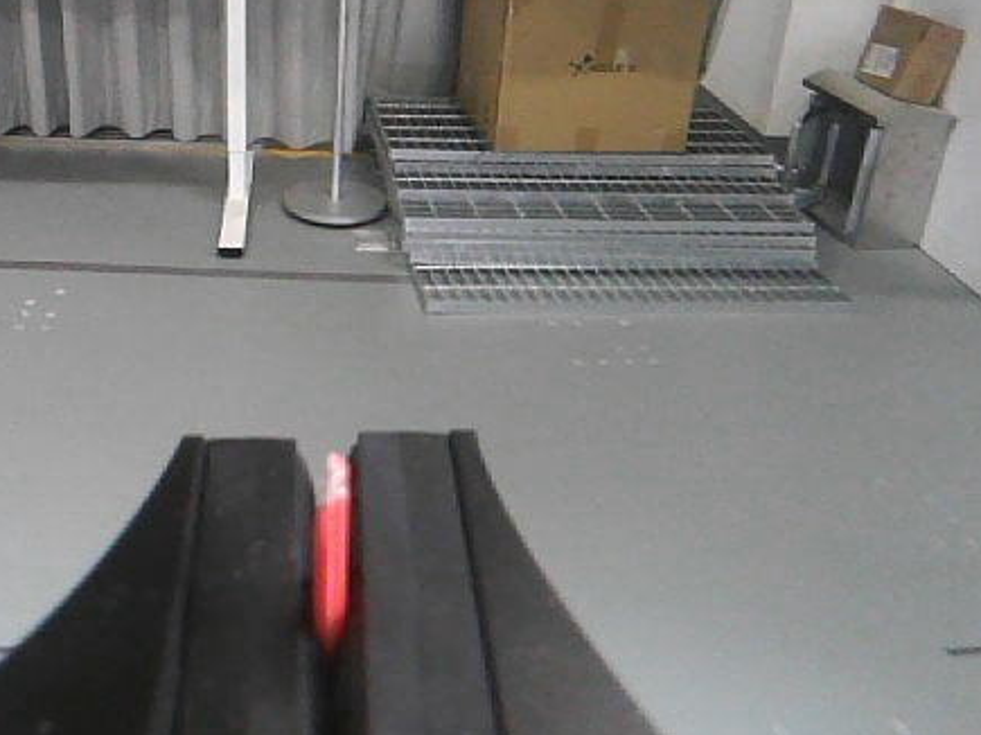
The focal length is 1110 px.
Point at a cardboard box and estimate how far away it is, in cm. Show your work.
Location: (585, 19)
Endpoints: (463, 11), (711, 11)
Span in pixels = 711 − 463 = 248 px
True span ≈ 62.1 cm
Depth = focal length × true span ÷ span in pixels = 1110 × 62.1 ÷ 248 = 277.9 cm
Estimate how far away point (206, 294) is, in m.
2.398
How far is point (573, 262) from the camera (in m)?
2.530
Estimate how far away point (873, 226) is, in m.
2.778
